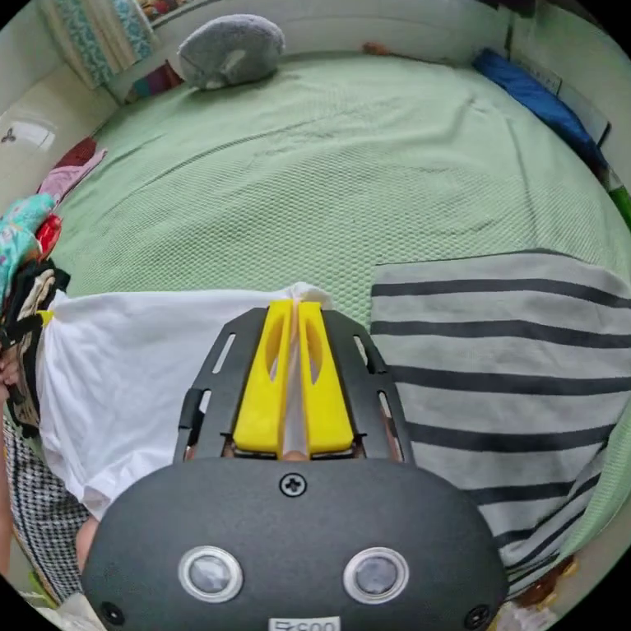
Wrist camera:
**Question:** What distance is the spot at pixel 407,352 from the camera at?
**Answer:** roughly 0.159m

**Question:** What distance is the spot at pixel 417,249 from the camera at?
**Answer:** roughly 0.237m

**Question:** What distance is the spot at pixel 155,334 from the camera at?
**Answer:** roughly 0.237m

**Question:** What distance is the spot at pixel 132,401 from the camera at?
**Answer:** roughly 0.220m

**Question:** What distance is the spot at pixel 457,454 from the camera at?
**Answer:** roughly 0.112m

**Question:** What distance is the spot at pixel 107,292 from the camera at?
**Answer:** roughly 0.277m

